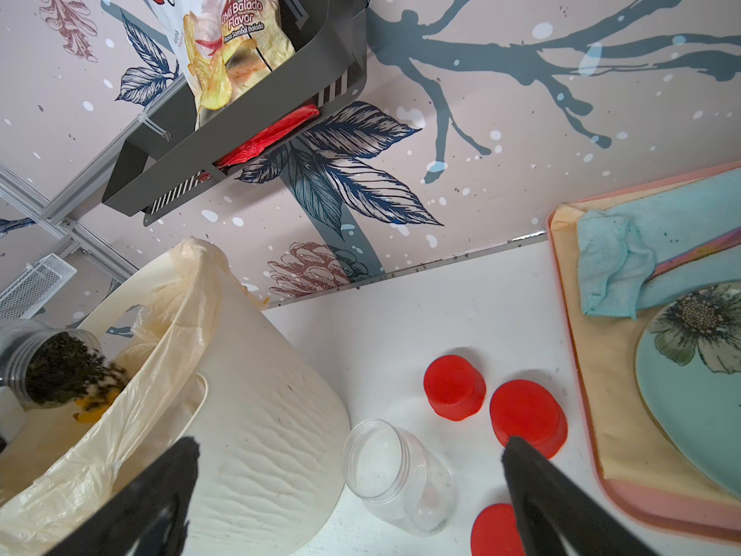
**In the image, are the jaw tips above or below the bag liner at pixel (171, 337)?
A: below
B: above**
A

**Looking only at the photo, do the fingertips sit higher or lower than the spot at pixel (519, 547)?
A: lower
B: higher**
B

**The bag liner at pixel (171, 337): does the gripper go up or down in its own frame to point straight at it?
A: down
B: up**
A

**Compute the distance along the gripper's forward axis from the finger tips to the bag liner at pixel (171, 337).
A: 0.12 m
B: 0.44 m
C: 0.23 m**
A

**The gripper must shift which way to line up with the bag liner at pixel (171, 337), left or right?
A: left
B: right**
A

